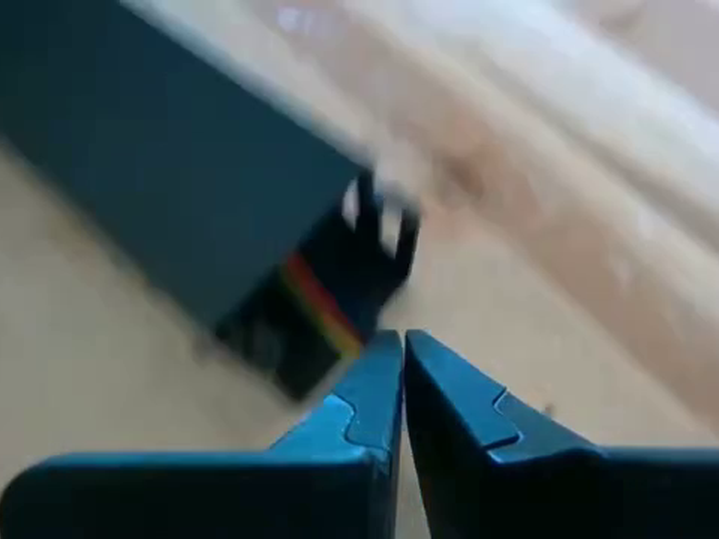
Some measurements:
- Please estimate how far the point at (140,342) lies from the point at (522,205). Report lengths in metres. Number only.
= 0.128
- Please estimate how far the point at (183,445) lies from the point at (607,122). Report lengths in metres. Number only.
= 0.174
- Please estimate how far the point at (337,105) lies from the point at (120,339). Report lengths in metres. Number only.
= 0.108
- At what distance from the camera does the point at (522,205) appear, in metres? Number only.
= 0.159
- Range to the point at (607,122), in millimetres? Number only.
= 170
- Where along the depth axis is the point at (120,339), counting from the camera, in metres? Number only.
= 0.147
